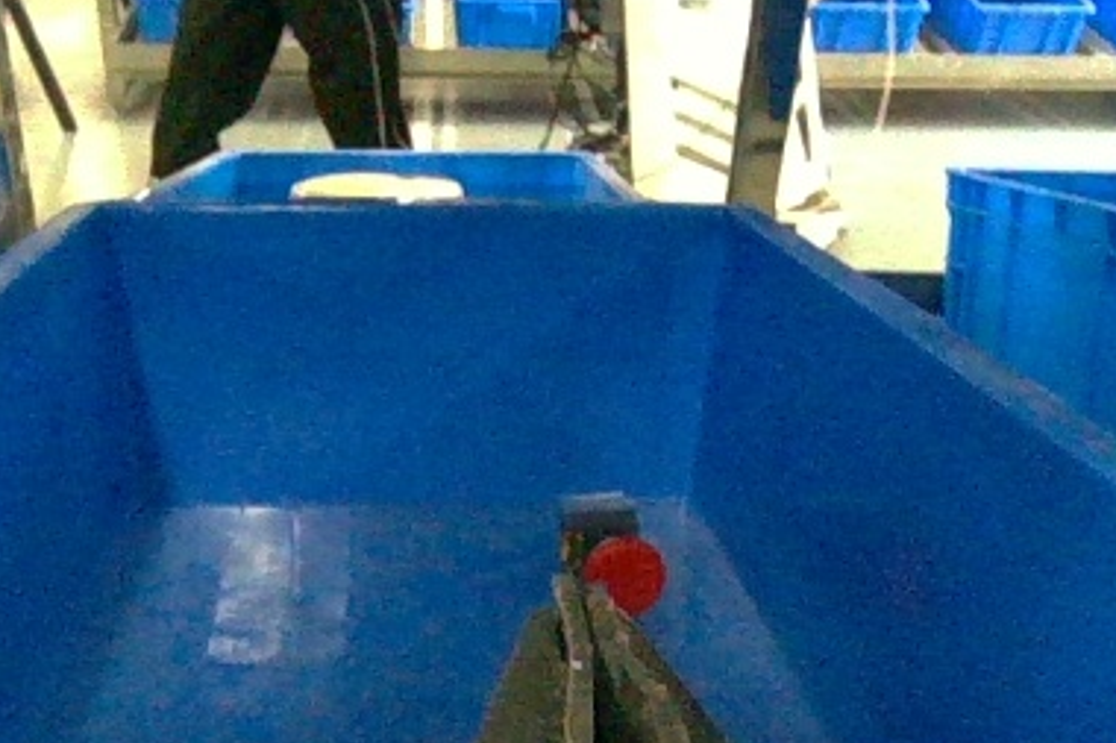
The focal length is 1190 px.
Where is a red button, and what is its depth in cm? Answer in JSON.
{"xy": [624, 565], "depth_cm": 53.4}
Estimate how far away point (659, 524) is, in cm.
63.4
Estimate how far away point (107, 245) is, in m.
0.597
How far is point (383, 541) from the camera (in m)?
0.620
